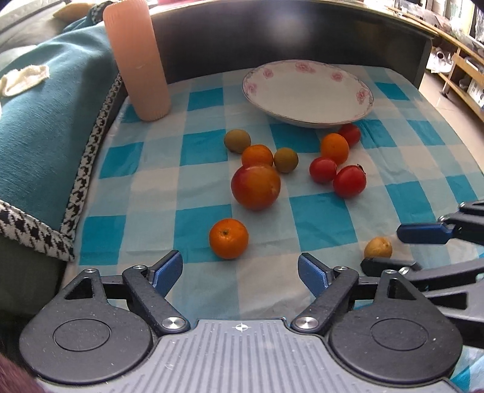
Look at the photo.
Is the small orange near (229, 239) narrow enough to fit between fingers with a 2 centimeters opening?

No

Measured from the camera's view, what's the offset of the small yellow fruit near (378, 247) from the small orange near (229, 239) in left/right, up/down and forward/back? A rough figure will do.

Right 12 centimeters, then down 1 centimeter, then back 1 centimeter

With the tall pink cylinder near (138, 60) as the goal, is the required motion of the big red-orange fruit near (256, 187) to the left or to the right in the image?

Left

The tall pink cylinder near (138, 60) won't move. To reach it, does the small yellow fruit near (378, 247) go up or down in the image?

Up

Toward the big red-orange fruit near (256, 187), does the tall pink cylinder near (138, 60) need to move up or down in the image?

Down

